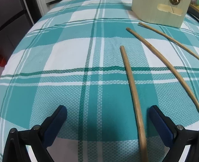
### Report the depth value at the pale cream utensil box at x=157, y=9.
Roughly 16.4 cm.

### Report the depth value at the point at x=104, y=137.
Roughly 9.3 cm.

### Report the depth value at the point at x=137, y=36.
Roughly 16.9 cm.

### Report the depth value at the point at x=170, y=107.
Roughly 9.9 cm.

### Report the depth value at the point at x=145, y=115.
Roughly 10.0 cm.

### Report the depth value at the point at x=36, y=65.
Roughly 15.8 cm.

